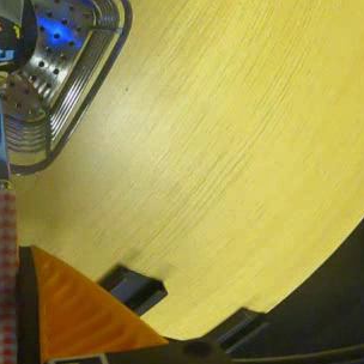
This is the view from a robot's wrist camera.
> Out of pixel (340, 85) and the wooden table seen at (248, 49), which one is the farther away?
pixel (340, 85)
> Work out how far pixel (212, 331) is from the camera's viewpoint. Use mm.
about 404 mm
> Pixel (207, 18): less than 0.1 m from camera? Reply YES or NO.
NO
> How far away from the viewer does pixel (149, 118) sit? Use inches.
about 10.7 in
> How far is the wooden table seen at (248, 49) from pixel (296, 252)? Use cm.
about 23.3 cm
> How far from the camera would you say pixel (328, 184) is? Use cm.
about 36.4 cm
